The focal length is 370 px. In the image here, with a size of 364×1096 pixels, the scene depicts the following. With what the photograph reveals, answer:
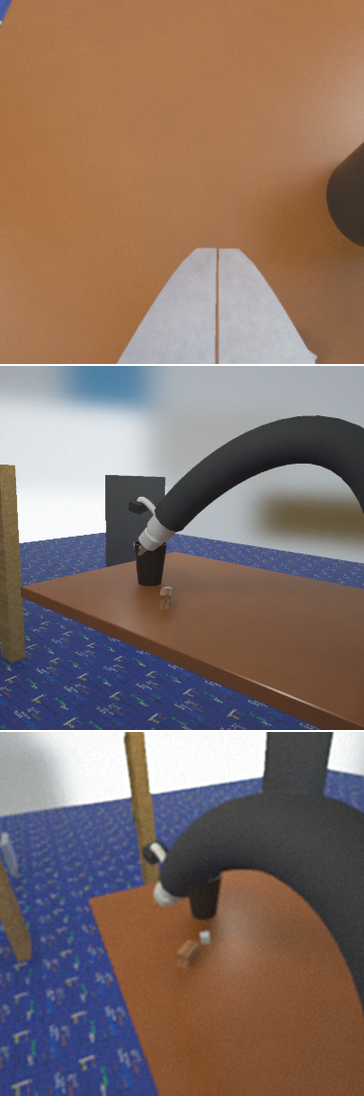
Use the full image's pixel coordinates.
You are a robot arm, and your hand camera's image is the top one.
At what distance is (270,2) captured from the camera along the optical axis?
0.892 feet

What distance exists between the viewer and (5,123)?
222 mm

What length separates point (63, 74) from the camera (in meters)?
0.235

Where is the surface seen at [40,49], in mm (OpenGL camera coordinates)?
(-87, 82, -237)

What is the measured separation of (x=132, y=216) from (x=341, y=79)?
0.585 ft

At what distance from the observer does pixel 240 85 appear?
0.817 ft

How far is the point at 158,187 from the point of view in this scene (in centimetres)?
22.2

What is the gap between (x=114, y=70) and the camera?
0.240 m

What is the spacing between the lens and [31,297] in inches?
7.77

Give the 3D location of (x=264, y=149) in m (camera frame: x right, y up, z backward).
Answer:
(0.054, 0.021, -0.238)

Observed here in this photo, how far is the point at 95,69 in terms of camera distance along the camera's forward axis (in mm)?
238

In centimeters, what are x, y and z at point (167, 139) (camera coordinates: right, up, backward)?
(-0.9, 2.7, -23.1)

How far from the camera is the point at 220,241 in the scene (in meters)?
0.217
